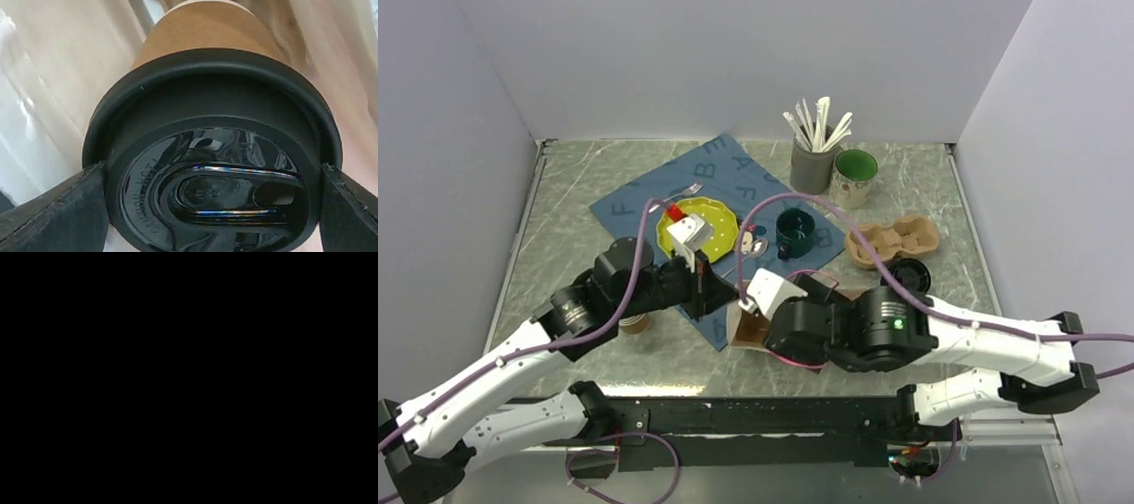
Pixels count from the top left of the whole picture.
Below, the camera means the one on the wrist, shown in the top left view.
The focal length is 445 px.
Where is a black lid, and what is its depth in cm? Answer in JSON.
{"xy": [211, 226], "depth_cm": 14.8}
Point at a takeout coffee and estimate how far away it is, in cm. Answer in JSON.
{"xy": [199, 38], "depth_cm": 15.2}
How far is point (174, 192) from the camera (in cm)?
14.1
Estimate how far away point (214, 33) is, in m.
0.16
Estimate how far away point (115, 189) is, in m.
0.14
